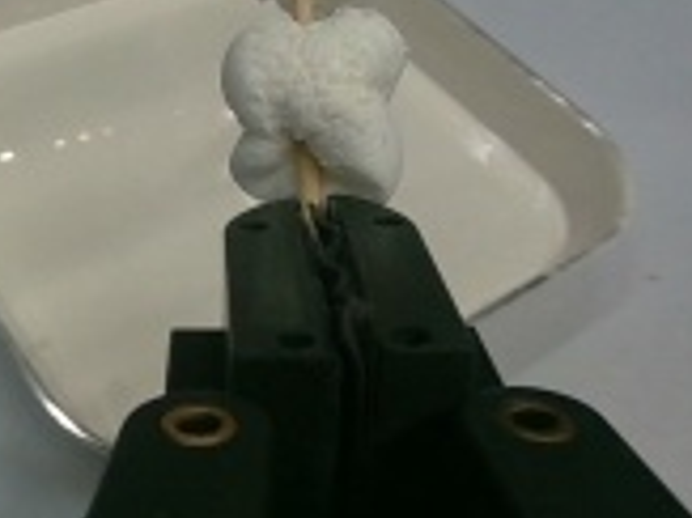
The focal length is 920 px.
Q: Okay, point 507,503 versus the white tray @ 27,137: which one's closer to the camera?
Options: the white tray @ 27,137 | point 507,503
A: point 507,503
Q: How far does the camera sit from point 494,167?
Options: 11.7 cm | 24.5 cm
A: 24.5 cm
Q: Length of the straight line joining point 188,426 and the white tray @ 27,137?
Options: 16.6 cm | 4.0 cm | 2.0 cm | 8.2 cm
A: 16.6 cm
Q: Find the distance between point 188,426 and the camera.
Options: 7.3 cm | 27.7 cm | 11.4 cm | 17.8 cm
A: 7.3 cm
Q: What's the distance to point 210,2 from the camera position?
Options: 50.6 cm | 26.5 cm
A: 26.5 cm
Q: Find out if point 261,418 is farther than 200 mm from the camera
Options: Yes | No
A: No
